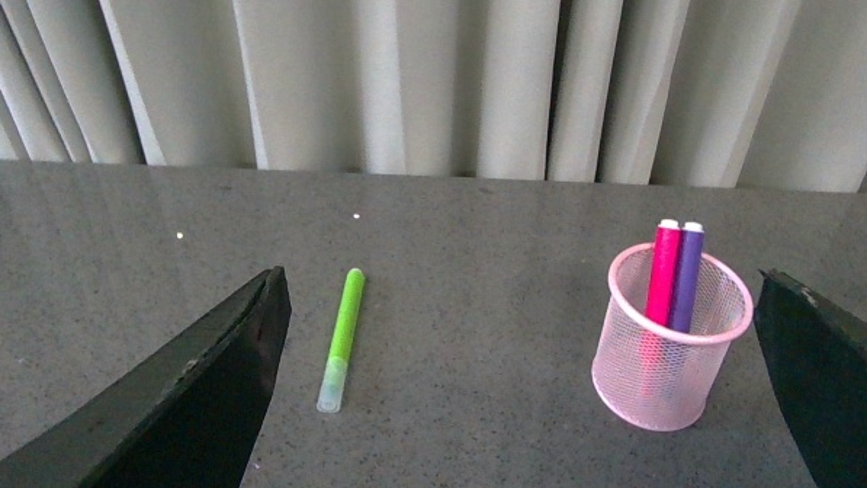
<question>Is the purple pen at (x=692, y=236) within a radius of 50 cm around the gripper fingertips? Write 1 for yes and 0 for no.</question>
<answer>1</answer>
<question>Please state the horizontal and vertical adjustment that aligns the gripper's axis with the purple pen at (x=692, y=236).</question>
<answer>right 13.4 cm; down 14.7 cm</answer>
